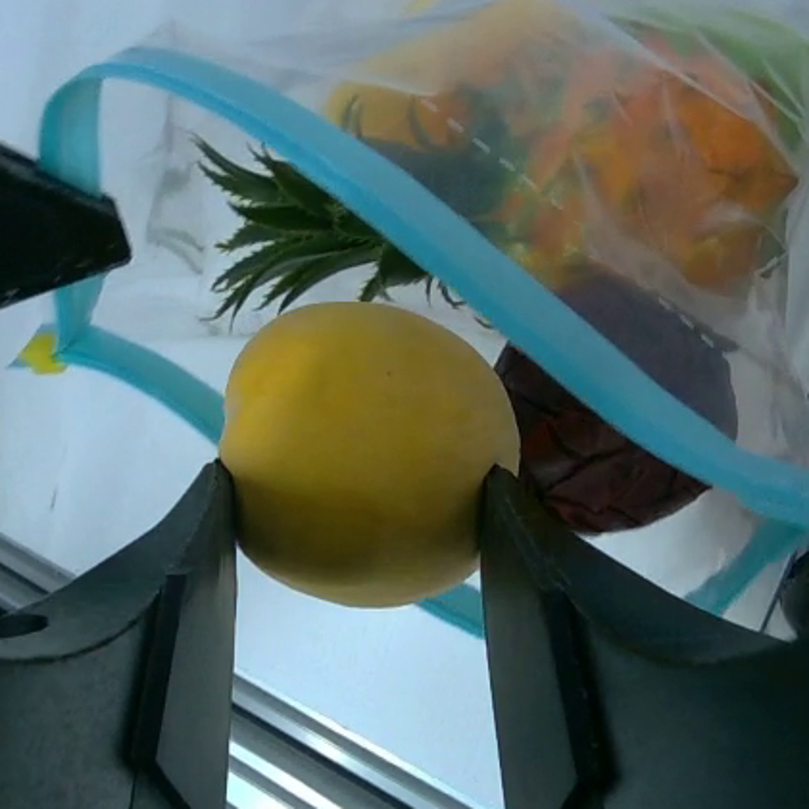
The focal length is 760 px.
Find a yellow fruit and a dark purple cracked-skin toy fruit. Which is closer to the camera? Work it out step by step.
Yellow fruit: pixel (369, 421), depth ≈ 12.9 cm
Dark purple cracked-skin toy fruit: pixel (594, 479), depth ≈ 17.7 cm
Comparison: 12.9 < 17.7
Closer to the camera: yellow fruit
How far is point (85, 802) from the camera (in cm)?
6.2
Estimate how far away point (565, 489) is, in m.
0.179
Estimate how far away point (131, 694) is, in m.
0.067
